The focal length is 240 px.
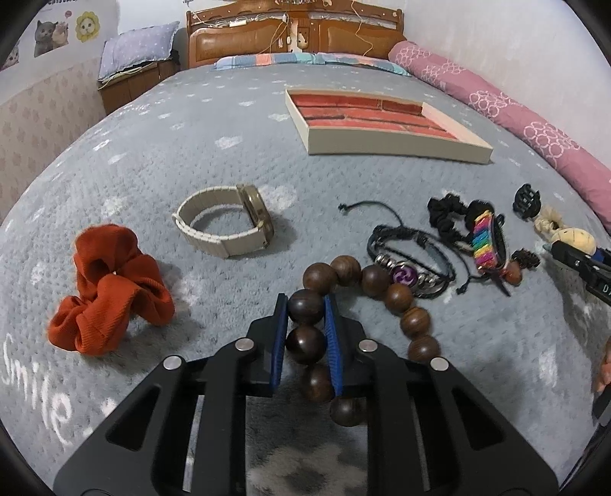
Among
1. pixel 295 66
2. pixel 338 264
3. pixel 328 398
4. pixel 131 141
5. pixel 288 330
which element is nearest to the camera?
pixel 328 398

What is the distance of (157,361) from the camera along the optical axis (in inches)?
4.03

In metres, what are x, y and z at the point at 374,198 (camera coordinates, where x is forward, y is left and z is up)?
(0.216, -0.066, 0.042)

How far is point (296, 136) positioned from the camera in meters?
0.31

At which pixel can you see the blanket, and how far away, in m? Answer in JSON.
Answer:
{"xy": [152, 160], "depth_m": 0.260}

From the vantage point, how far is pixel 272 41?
1.25 m

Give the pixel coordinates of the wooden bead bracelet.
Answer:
(382, 290)

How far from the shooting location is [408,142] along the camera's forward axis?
267 mm

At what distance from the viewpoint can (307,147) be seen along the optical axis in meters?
0.27

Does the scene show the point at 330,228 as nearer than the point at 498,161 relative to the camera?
Yes

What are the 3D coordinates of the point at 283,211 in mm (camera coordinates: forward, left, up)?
(198, 18, 27)

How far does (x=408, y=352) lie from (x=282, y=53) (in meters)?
1.63

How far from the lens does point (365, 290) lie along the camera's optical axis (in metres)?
0.14

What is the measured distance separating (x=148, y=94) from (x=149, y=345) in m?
1.11

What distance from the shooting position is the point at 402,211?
0.674 feet

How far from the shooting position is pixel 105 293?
0.09m

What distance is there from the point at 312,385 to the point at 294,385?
0.082 ft

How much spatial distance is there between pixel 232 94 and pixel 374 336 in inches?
25.45

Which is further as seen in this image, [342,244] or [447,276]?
[342,244]
